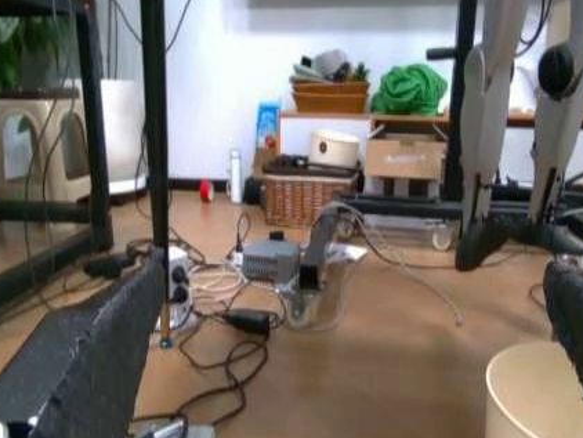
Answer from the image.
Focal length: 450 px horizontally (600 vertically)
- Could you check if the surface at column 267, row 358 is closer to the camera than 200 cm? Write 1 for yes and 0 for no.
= 1
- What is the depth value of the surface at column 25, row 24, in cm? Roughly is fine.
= 247
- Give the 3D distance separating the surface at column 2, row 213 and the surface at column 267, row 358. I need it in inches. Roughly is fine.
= 54
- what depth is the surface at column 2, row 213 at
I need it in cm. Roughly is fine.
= 186
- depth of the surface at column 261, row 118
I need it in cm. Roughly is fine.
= 254
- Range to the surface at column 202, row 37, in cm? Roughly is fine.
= 272
